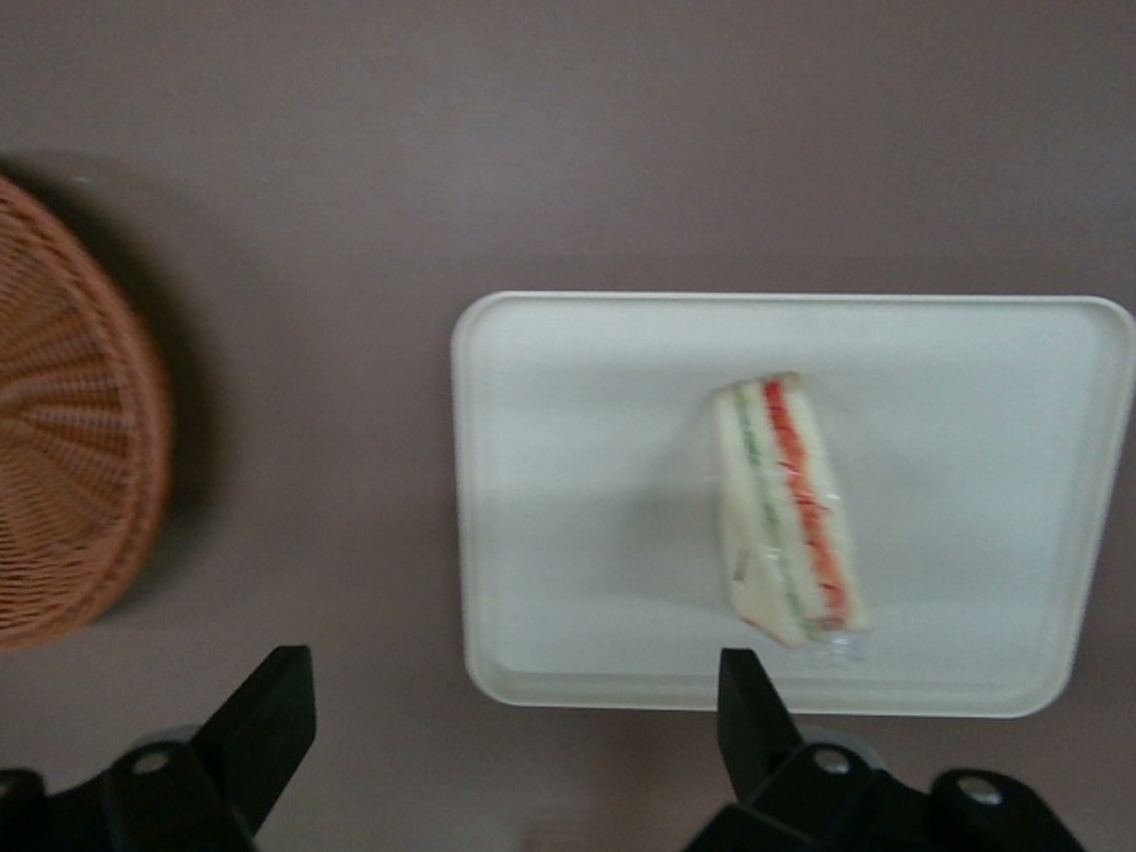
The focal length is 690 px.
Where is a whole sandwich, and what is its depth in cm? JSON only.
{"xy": [790, 515], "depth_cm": 34.2}
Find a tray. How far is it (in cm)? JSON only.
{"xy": [568, 481], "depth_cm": 41.9}
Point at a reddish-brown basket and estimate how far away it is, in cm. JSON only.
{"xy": [71, 462], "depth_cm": 41.6}
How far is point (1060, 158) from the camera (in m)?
0.361
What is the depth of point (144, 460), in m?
0.365
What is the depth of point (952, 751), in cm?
45.5
